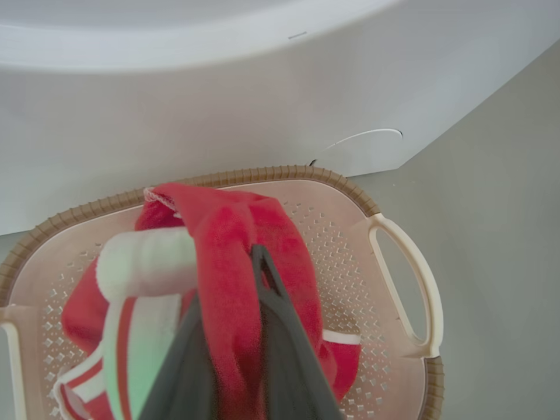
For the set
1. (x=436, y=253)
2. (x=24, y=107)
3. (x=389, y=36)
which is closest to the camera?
(x=24, y=107)

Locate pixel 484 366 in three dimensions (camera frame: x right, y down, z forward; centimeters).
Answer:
(23.4, 18.0, 34.8)

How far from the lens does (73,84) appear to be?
12.4cm

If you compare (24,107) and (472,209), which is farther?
(472,209)

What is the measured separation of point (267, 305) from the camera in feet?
0.237

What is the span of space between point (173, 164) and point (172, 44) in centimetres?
10.6

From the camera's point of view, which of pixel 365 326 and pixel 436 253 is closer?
pixel 365 326

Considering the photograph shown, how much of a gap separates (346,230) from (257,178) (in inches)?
3.54

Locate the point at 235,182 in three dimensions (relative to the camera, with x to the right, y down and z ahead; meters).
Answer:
(-0.033, -0.020, 0.211)

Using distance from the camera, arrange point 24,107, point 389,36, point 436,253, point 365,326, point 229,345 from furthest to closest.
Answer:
point 436,253, point 365,326, point 389,36, point 24,107, point 229,345

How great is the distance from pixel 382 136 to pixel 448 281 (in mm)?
204

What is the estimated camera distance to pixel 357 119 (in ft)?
0.826

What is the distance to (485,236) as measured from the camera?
16.06 inches

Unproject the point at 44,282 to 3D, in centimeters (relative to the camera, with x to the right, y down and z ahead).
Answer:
(-16.5, 5.1, 18.3)

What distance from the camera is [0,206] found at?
0.675 ft

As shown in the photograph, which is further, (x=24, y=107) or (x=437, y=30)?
(x=437, y=30)

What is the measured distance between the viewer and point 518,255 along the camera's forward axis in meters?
0.410

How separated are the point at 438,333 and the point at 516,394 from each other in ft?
0.836

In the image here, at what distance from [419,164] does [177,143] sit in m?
0.352

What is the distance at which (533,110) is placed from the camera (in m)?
0.526

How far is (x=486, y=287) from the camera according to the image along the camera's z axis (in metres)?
0.382

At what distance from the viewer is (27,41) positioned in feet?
0.353

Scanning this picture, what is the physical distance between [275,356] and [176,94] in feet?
0.476
